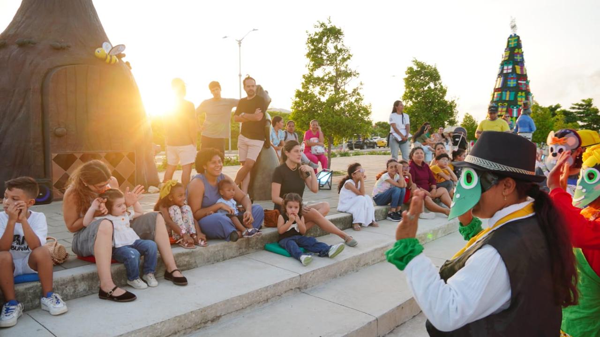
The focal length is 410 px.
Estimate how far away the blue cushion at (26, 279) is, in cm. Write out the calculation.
Opposite edges: (14, 280), (39, 277)
Actual size ≈ 20.4 cm
Size in the image = √((39 - 14)² + (280 - 277)²) = 25 px
Depth = focal length · actual size / size in the image = 410 · 20.4 / 25 = 334.6 cm
